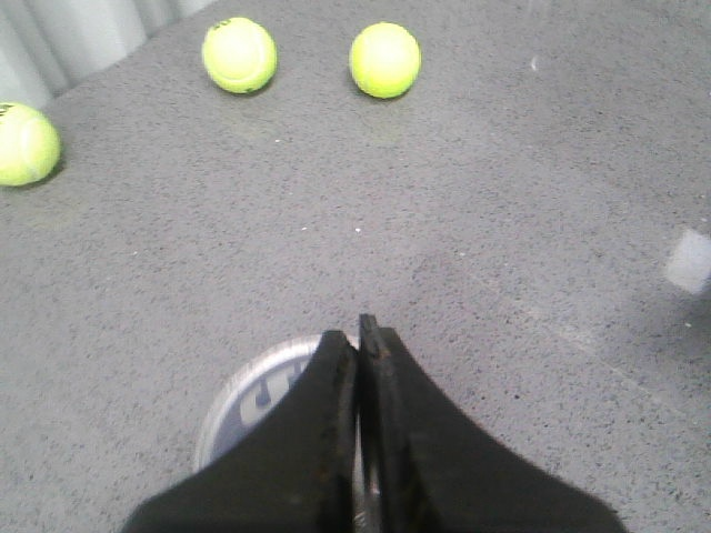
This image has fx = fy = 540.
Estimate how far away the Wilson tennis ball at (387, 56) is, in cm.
48.2
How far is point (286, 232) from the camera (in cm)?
45.5
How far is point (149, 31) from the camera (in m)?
0.598
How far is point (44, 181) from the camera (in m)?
0.489
